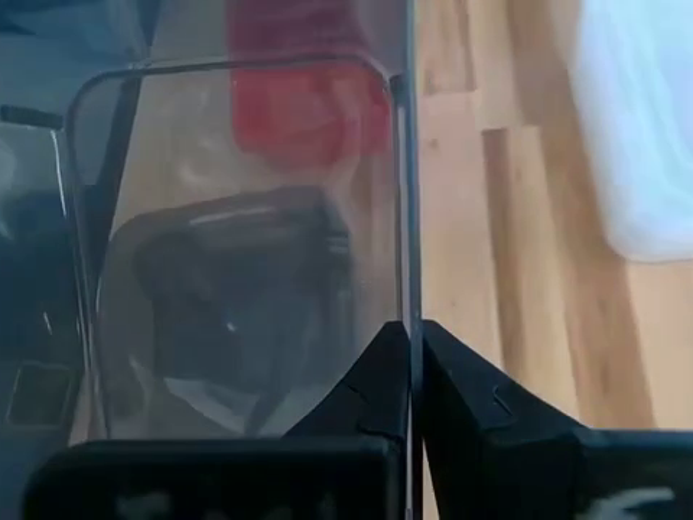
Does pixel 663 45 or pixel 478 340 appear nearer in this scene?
pixel 478 340

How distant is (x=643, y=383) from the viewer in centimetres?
28.4

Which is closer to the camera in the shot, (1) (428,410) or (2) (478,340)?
(1) (428,410)

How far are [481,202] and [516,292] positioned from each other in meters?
0.071

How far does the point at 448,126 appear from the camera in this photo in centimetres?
37.0

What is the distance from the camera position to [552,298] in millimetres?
312

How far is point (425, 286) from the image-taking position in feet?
1.084

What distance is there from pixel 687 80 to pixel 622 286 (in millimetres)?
177

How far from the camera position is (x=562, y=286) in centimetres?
31.3

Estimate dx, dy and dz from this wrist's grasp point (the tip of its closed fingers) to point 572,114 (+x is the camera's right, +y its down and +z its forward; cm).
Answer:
(15.9, -13.0, 24.5)

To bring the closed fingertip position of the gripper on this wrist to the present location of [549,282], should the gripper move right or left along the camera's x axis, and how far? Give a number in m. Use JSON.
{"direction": "right", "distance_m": 0.124}

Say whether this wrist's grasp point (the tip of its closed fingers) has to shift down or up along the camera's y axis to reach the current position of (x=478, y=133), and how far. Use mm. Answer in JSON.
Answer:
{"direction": "up", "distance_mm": 117}

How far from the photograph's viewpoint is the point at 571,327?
303 mm

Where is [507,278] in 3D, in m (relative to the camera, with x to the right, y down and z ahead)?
(0.111, 0.012, 0.322)

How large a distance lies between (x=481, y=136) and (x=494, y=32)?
104mm

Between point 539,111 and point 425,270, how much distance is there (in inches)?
6.16

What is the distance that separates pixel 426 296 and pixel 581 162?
15.3cm

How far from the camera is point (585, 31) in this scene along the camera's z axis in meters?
0.377

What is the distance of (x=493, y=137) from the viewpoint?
0.359 metres

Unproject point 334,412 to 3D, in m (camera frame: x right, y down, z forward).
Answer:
(-0.002, 0.021, 0.065)

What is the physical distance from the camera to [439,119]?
37.3 centimetres

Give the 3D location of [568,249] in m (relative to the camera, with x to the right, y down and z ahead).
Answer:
(0.154, -0.008, 0.320)

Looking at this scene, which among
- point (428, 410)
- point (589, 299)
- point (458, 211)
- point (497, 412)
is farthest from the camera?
point (458, 211)

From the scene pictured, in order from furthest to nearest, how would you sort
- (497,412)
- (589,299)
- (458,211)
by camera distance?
(458,211)
(589,299)
(497,412)

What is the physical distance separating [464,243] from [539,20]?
0.694 ft

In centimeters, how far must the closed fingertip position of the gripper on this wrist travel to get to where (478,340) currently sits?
21.9
